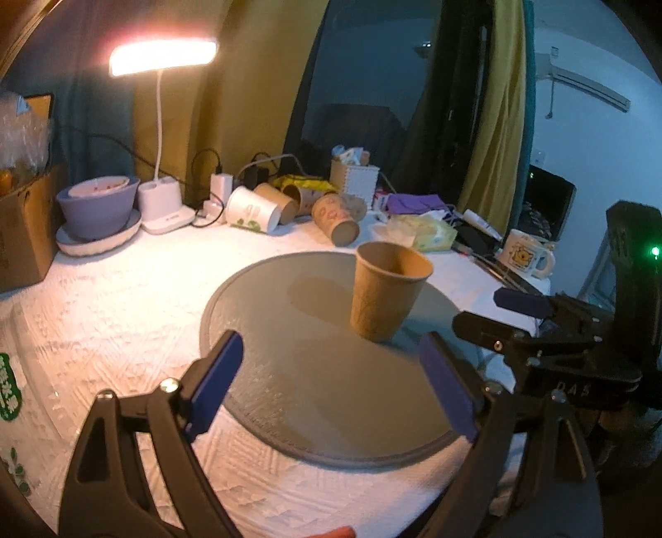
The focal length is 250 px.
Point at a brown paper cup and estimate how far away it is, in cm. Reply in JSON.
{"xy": [387, 291], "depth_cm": 20.6}
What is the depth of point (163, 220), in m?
0.38
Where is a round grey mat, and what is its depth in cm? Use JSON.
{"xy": [265, 372], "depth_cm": 19.1}
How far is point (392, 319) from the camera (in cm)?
22.7
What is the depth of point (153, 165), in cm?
36.0
